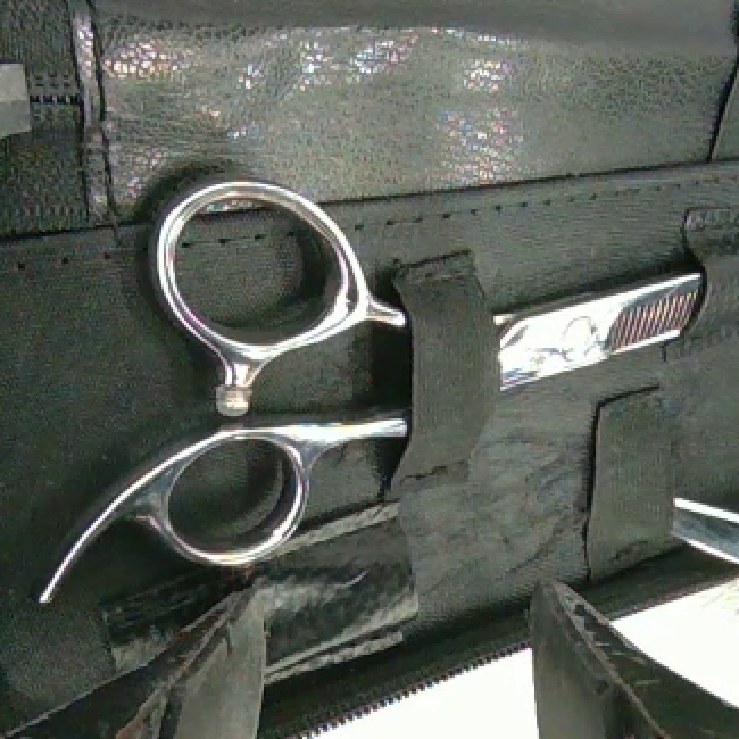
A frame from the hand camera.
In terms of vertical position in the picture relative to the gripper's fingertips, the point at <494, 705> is further down.
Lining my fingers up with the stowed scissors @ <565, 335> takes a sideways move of 1.2 inches right.
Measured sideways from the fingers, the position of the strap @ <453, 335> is 0.4 inches right.
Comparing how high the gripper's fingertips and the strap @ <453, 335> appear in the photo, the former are lower.
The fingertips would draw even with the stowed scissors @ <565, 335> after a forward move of 1.7 inches.
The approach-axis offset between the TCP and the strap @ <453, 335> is 1.3 inches.
